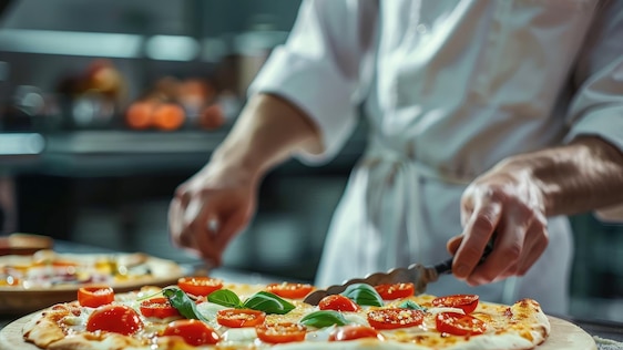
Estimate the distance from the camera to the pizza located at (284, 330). 90.7 cm.
